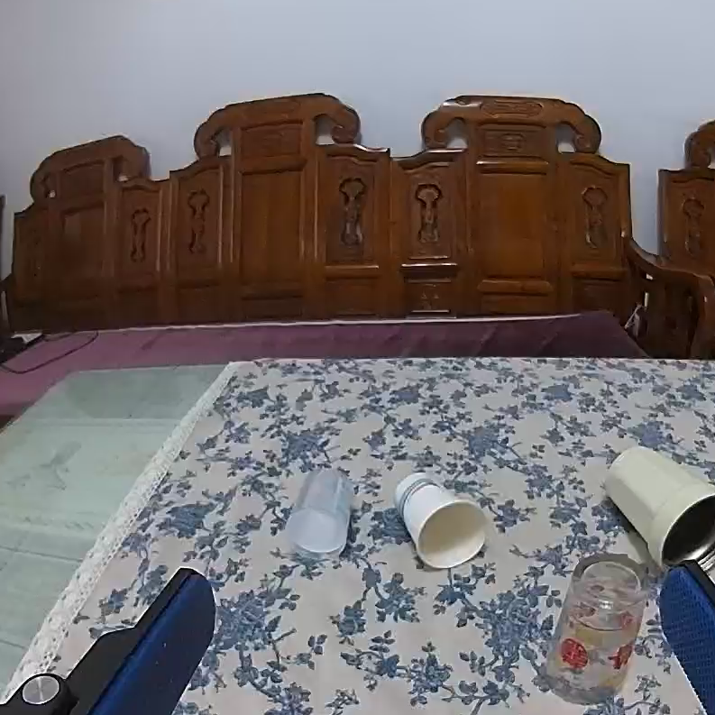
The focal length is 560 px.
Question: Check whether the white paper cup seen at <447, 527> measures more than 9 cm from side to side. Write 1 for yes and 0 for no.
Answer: 0

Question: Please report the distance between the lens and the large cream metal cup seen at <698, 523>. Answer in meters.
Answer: ~0.503 m.

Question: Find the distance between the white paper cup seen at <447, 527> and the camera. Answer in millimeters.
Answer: ~497 mm.

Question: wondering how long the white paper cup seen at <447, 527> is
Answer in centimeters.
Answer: ~9.4 cm.

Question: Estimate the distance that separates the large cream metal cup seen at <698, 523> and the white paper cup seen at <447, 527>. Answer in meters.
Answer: ~0.250 m.

